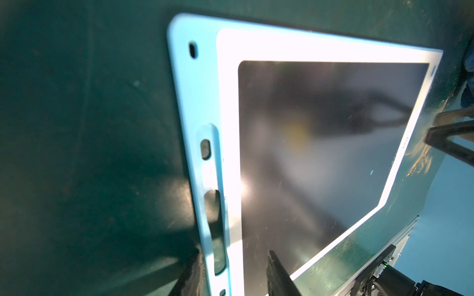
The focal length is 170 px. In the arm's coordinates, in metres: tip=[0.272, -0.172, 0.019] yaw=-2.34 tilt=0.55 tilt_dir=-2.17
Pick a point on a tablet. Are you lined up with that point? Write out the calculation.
Tablet: pixel (300, 106)
Spot straight below the gripper: (229, 243)
Error right in the picture ≈ 0.046 m
Error up in the picture ≈ 0.072 m
Picture right, in the arm's axes = (cos(yaw), sin(yaw)) = (cos(-2.34), sin(-2.34)) = (-0.696, -0.718)
Picture up, in the arm's axes = (-sin(yaw), cos(yaw)) = (0.718, -0.696)
Move = error right * picture right + error up * picture up = 0.046 * (-0.696, -0.718) + 0.072 * (0.718, -0.696) = (0.020, -0.083) m
New position = tip + move = (0.272, -0.172) + (0.020, -0.083) = (0.292, -0.255) m
Length of the move = sqrt(0.020^2 + (-0.083)^2) = 0.085 m
Lined up (within 0.02 m)? 0.085 >= 0.02, so no
